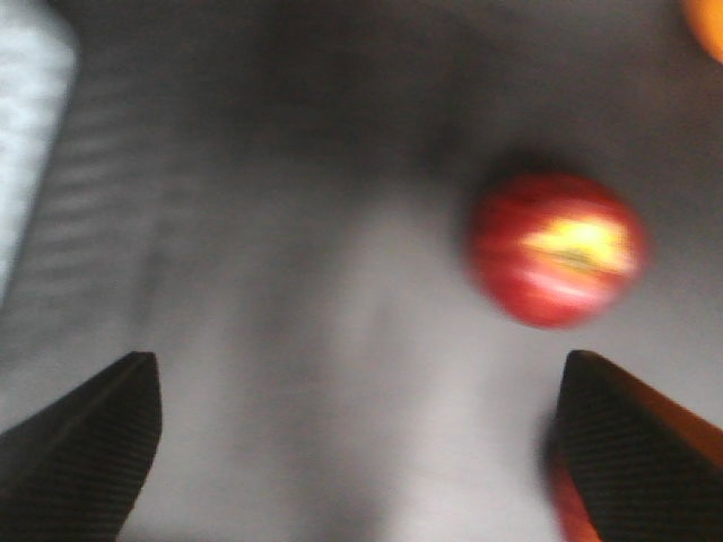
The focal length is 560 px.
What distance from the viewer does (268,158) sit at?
1.052ft

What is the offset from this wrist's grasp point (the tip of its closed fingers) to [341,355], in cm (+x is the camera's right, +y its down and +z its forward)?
(-1.4, 2.9, 20.3)

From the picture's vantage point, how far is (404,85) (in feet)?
1.047

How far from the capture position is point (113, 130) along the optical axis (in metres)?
0.320

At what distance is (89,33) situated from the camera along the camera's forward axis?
31.9cm

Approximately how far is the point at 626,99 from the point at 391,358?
19.7 cm

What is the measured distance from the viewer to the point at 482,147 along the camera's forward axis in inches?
12.57

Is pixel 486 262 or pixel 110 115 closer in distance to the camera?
pixel 486 262

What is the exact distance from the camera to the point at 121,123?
0.320m

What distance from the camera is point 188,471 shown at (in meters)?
0.326

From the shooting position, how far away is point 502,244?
27.1 centimetres

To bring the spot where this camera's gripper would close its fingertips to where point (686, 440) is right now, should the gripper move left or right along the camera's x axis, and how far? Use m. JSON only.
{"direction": "right", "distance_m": 0.047}

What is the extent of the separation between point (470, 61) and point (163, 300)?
223 millimetres

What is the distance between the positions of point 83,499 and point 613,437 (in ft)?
0.293

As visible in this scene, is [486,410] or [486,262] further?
[486,410]

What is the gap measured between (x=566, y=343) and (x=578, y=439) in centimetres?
22.2

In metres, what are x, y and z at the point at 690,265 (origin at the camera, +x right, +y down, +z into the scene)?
(0.183, 0.007, 0.319)

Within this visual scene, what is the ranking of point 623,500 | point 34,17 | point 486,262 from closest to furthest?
point 623,500 → point 486,262 → point 34,17

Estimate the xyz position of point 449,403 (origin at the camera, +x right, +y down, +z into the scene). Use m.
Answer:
(0.048, 0.087, 0.323)

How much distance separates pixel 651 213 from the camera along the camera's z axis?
1.045 ft

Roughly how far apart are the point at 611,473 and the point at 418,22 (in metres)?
0.277

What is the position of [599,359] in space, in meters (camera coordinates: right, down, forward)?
(0.047, 0.021, 0.114)

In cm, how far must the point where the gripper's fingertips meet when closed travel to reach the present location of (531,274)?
15.5

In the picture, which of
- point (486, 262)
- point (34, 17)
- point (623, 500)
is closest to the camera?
point (623, 500)

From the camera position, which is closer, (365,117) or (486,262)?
(486,262)

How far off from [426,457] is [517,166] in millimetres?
176

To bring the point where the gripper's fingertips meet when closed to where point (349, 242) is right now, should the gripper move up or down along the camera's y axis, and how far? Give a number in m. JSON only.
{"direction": "up", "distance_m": 0.037}
